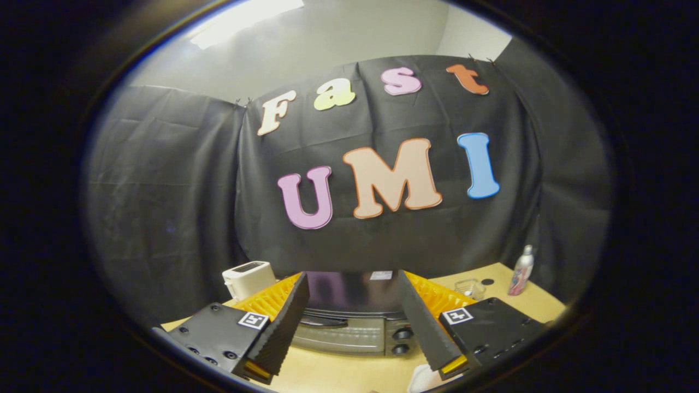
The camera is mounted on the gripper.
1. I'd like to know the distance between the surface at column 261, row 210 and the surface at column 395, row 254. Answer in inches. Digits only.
27.7
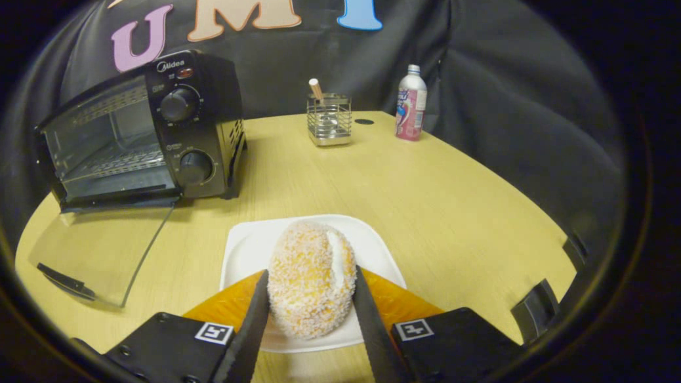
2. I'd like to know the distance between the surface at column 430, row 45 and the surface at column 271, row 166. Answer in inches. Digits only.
31.5
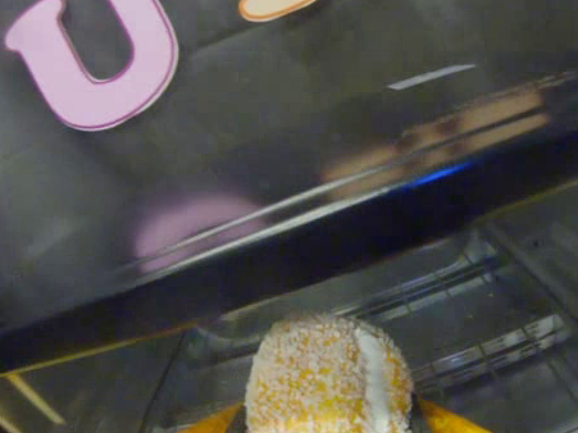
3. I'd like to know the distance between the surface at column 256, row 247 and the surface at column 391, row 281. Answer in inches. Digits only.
10.4
